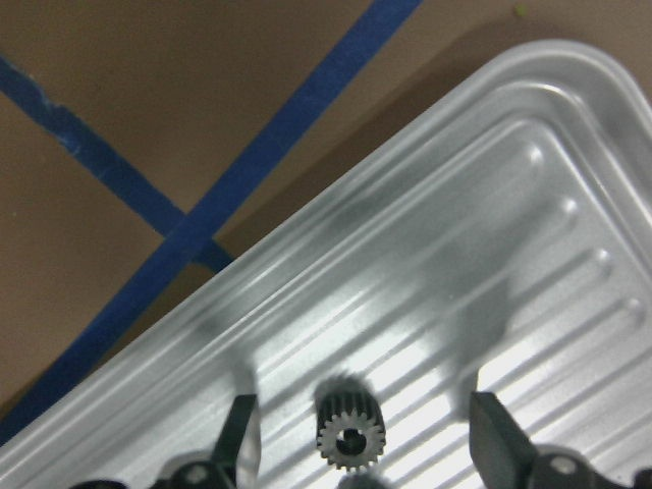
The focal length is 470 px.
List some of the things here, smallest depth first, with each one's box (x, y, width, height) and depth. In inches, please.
1. small metal gear: [317, 381, 68, 90]; 5.6 in
2. silver metal tray: [0, 41, 652, 448]; 5.7 in

